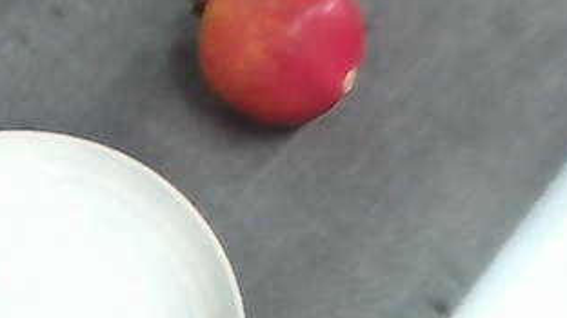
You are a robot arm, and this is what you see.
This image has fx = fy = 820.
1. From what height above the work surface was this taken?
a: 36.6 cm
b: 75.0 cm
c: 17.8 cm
a: 36.6 cm
